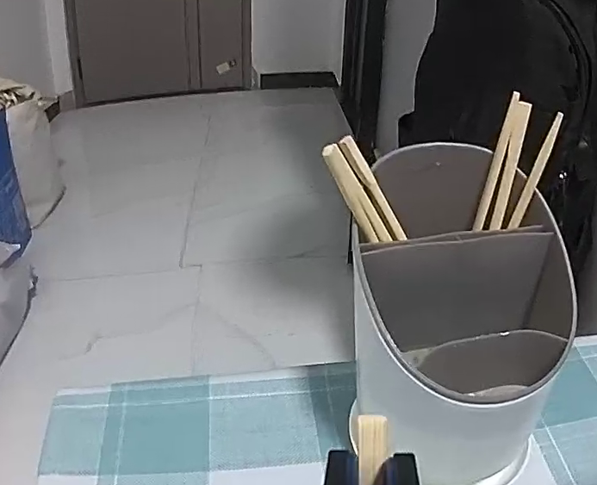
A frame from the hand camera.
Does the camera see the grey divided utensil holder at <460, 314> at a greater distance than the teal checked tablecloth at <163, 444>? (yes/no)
No.
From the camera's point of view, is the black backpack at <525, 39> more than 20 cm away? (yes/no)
Yes.
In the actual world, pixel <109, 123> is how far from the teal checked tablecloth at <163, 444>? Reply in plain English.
Roughly 201.7 cm in a straight line.
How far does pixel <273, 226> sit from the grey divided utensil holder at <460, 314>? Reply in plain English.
Looks like 108.8 cm.
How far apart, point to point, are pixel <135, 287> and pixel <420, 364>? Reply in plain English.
Roughly 101.4 cm.
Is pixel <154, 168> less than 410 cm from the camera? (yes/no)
Yes.
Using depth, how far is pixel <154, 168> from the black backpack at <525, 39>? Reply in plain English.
Estimated: 145.1 cm.
